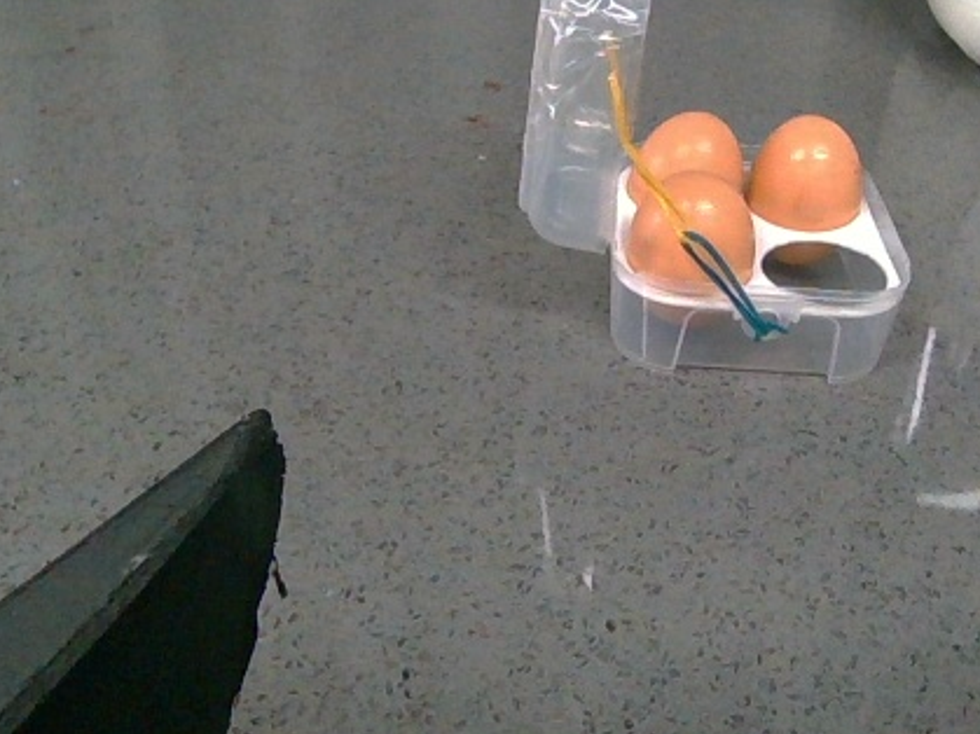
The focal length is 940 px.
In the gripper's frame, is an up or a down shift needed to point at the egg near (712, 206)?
Down.

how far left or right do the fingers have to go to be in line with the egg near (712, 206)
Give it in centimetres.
3.4 cm to the right.

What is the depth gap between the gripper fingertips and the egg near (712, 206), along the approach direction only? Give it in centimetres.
About 19.0 cm.

